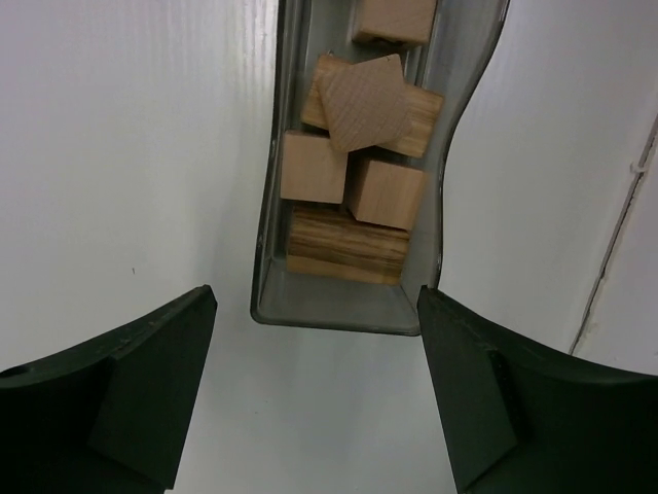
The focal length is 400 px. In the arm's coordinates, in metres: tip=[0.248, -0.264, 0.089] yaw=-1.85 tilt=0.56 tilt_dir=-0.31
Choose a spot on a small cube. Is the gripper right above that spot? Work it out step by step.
Small cube: pixel (401, 23)
Where the gripper would land: (316, 248)
Gap right in the picture ≈ 0.039 m
Gap up in the picture ≈ 0.102 m
Picture right, in the arm's axes = (cos(yaw), sin(yaw)) = (cos(-1.85), sin(-1.85)) = (-0.276, -0.961)
Picture up, in the arm's axes = (-sin(yaw), cos(yaw)) = (0.961, -0.276)
Move = gap right × picture right + gap up × picture up = 0.039 × (-0.276, -0.961) + 0.102 × (0.961, -0.276) = (0.087, -0.066) m
New position = tip + move = (0.248, -0.264) + (0.087, -0.066) = (0.335, -0.330) m
Length of the move = √(0.087² + (-0.066)²) = 0.109 m
Lined up (within 0.02 m)? 0.109 ≥ 0.02, so no
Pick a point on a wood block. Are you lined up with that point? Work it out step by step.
Wood block: pixel (334, 246)
Where the gripper would land: (316, 248)
Gap right in the picture ≈ 0.010 m
Gap up in the picture ≈ 0.001 m
Picture right, in the arm's axes = (cos(yaw), sin(yaw)) = (cos(-1.85), sin(-1.85)) = (-0.276, -0.961)
Picture up, in the arm's axes = (-sin(yaw), cos(yaw)) = (0.961, -0.276)
Move = gap right × picture right + gap up × picture up = 0.010 × (-0.276, -0.961) + 0.001 × (0.961, -0.276) = (-0.002, -0.010) m
New position = tip + move = (0.248, -0.264) + (-0.002, -0.010) = (0.246, -0.274) m
Length of the move = √((-0.002)² + (-0.010)²) = 0.010 m
Lined up (within 0.02 m)? 0.010 < 0.02, so yes
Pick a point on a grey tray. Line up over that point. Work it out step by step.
Grey tray: pixel (314, 28)
Where the gripper would land: (316, 248)
Gap right in the picture ≈ 0.000 m
Gap up in the picture ≈ 0.105 m
Picture right, in the arm's axes = (cos(yaw), sin(yaw)) = (cos(-1.85), sin(-1.85)) = (-0.276, -0.961)
Picture up, in the arm's axes = (-sin(yaw), cos(yaw)) = (0.961, -0.276)
Move = gap right × picture right + gap up × picture up = 0.000 × (-0.276, -0.961) + 0.105 × (0.961, -0.276) = (0.101, -0.029) m
New position = tip + move = (0.248, -0.264) + (0.101, -0.029) = (0.349, -0.293) m
Length of the move = √(0.101² + (-0.029)²) = 0.105 m
Lined up before the move (within 0.02 m)? 0.105 ≥ 0.02, so no
